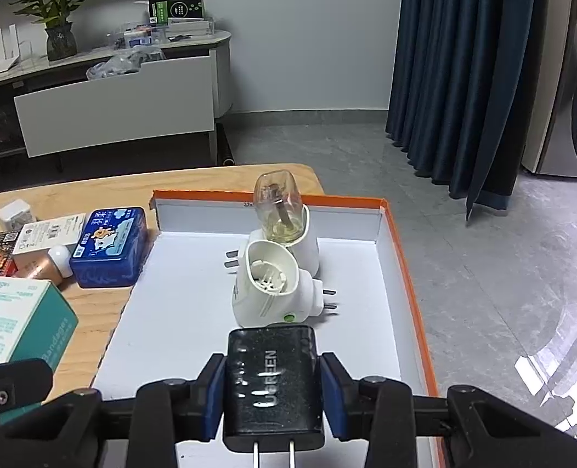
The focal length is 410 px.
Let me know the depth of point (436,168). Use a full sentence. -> Seen from the camera, point (436,168) lies at a depth of 132.9 cm.
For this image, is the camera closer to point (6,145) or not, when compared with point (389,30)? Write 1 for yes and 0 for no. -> 1
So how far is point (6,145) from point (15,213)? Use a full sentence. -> The Euclidean distance from point (6,145) to point (15,213) measures 107.0 cm.
